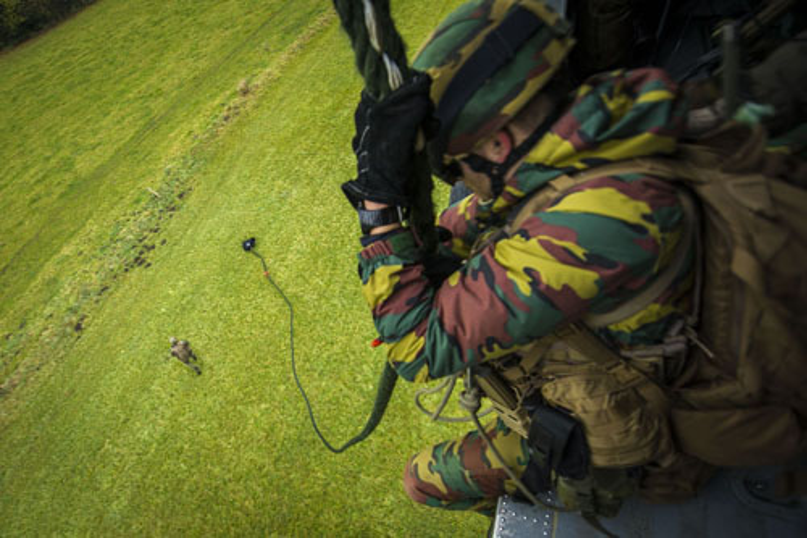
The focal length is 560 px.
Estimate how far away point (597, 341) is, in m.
0.834
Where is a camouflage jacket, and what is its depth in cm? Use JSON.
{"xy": [546, 244], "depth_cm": 73.6}
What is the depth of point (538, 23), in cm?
76.2
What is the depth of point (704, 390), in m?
0.814
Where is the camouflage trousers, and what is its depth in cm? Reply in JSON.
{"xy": [467, 470], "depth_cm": 113.6}
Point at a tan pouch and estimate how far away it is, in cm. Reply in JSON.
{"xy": [614, 417], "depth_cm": 84.7}
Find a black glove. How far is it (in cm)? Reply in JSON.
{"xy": [388, 142], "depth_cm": 77.0}
